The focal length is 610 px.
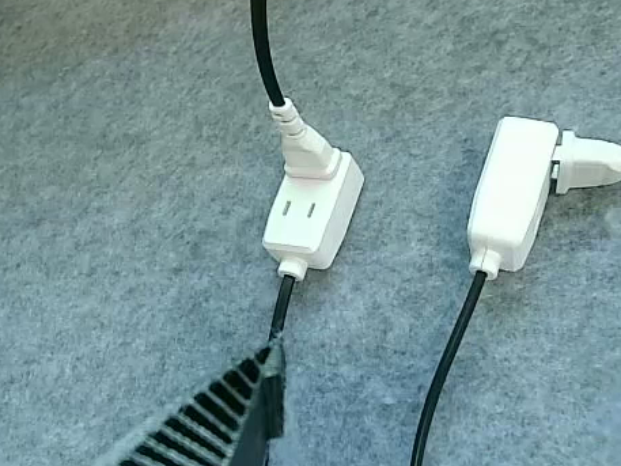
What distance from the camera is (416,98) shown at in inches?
11.11

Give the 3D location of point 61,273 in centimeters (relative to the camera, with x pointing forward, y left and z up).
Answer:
(32.4, 13.1, -2.2)

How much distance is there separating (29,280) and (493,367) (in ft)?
0.818

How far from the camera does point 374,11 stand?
32.3cm

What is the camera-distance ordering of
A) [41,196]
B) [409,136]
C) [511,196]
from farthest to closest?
1. [41,196]
2. [409,136]
3. [511,196]

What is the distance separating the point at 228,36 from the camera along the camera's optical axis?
365 millimetres

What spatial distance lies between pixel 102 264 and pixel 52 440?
89 mm

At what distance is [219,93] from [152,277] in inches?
4.42

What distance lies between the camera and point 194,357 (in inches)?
10.34

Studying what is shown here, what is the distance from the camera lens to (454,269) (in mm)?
232

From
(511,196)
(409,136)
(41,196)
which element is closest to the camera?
(511,196)

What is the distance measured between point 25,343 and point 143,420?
9.4 cm

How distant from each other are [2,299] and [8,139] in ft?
0.421

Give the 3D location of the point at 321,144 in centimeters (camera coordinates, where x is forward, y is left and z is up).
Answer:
(24.3, -0.4, 3.5)

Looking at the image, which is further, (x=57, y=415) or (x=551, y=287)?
(x=57, y=415)

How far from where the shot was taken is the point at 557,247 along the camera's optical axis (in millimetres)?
220

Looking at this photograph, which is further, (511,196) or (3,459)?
(3,459)

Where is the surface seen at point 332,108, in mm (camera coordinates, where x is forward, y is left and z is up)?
(301, -10, 60)

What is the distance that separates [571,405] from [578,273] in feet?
0.150

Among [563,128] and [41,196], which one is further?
[41,196]

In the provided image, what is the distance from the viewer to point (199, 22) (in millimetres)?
384

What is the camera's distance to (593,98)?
0.245 meters

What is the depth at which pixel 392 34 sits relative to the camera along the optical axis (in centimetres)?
30.9
